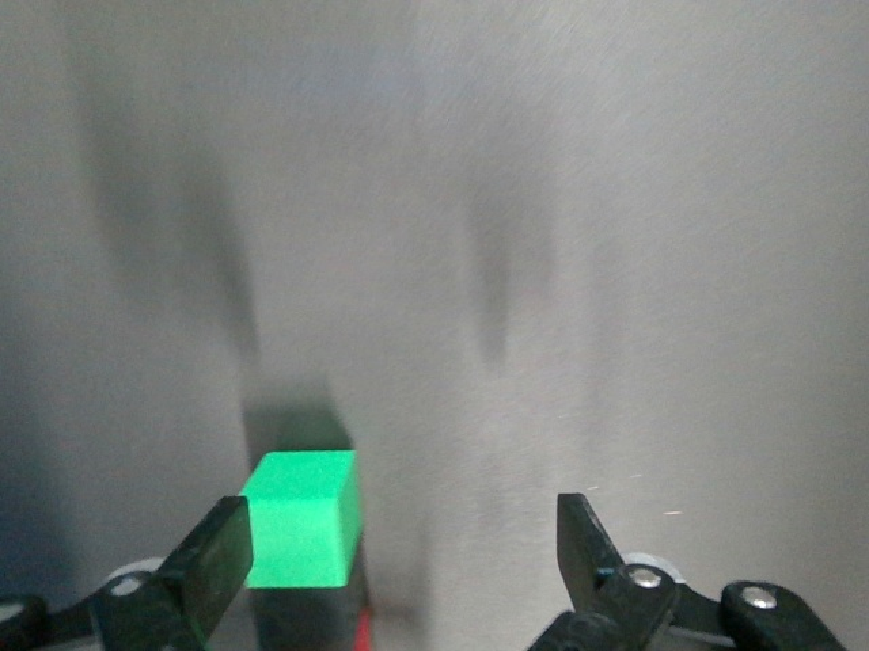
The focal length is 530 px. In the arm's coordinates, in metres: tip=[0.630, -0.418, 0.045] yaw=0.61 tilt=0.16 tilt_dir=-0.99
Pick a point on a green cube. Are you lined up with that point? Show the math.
Green cube: at (304, 520)
Going straight down, the gripper lands at: (413, 456)
Gap right in the picture ≈ -0.032 m
Gap up in the picture ≈ 0.001 m
Picture right, in the arm's axes = (cos(yaw), sin(yaw)) = (cos(0.61), sin(0.61)) = (0.820, 0.573)
Picture up, in the arm's axes = (-sin(yaw), cos(yaw)) = (-0.573, 0.820)
Move = gap right * picture right + gap up * picture up = -0.032 * (0.820, 0.573) + 0.001 * (-0.573, 0.820) = (-0.027, -0.018) m
New position = tip + move = (0.630, -0.418) + (-0.027, -0.018) = (0.603, -0.436) m
Distance to move = sqrt((-0.027)^2 + (-0.018)^2) = 0.032 m
Lined up (within 0.02 m)? 0.032 >= 0.02, so no
